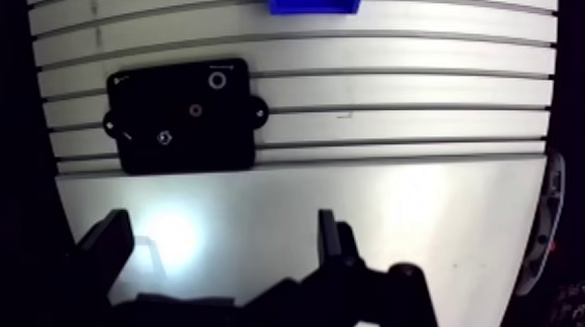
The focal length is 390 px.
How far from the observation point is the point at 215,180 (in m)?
0.545

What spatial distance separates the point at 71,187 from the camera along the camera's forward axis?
1.804 ft

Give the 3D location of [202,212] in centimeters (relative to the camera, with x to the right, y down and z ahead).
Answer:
(-13.4, 7.3, 56.4)

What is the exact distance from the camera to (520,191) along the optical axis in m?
0.546

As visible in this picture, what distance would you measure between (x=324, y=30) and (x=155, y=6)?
8.92 inches

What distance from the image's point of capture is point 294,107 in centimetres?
51.9

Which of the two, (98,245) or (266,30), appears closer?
(98,245)

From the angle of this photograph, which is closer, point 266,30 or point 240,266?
point 266,30

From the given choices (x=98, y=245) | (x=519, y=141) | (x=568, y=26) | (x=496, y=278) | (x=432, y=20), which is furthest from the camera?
(x=568, y=26)

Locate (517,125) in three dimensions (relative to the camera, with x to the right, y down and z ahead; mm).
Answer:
(345, -60, 519)

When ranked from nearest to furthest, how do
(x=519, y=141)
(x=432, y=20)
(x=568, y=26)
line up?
1. (x=432, y=20)
2. (x=519, y=141)
3. (x=568, y=26)

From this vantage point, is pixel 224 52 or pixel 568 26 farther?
pixel 568 26

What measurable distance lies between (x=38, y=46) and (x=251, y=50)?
33.4 cm

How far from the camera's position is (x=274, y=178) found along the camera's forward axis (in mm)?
543

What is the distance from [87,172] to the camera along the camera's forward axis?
553mm

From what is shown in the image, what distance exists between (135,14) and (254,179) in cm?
28.8

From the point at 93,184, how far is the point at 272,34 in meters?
0.353

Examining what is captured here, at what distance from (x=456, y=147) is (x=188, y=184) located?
397 millimetres

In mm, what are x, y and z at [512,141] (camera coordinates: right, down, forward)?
(341, -35, 529)

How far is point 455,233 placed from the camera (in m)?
0.574

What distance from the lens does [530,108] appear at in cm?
51.3

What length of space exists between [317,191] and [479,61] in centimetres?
30.0

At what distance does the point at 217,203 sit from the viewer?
1.833 ft
